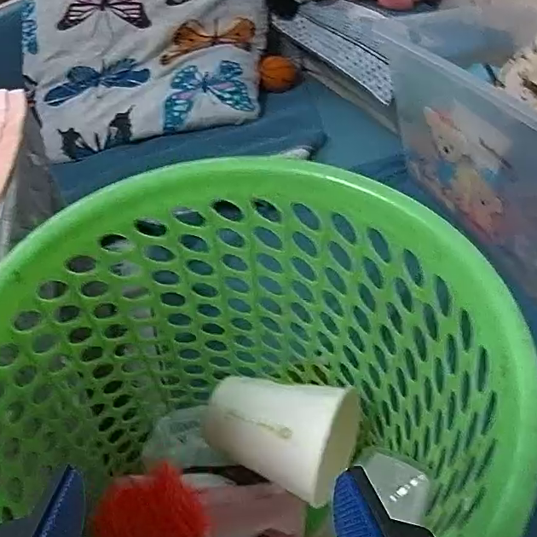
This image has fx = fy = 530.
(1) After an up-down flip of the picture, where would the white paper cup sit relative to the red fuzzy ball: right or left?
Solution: right
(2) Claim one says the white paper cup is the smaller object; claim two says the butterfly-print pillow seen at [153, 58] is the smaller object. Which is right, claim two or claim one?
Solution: claim one
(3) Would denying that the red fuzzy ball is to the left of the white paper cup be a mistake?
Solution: yes
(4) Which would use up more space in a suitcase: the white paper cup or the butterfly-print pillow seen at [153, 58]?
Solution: the butterfly-print pillow
